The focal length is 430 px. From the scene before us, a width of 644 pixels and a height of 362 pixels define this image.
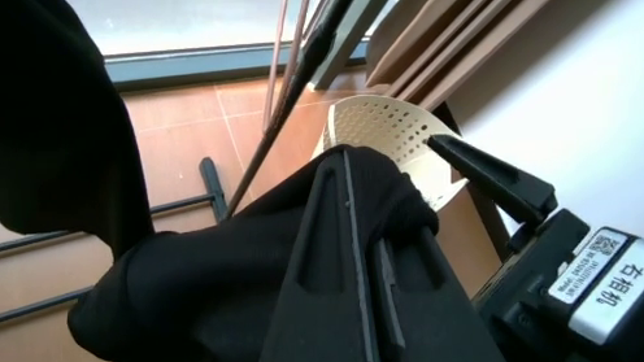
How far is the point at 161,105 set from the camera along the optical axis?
4.352ft

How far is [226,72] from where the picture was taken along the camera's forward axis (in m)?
1.440

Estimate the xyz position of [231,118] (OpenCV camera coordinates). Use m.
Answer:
(-0.300, -0.206, 1.404)

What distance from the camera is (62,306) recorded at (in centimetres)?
100.9

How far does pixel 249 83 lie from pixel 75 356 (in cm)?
97.4

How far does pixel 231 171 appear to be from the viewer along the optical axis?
51.74 inches

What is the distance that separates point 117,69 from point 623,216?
1.537 meters

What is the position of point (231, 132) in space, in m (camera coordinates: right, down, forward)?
(-0.295, -0.156, 1.378)

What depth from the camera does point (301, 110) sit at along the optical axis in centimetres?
155.5

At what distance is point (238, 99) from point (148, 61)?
0.302 meters

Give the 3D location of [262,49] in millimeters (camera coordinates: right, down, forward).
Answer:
(-217, -479, 1547)

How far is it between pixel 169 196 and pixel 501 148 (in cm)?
111.5

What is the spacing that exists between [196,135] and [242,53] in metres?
0.365

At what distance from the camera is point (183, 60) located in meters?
1.386

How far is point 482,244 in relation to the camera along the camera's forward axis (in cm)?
155.5

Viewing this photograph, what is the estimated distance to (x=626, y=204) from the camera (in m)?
1.157

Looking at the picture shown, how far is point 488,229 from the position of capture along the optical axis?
1.597m

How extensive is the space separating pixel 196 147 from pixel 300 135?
368 mm
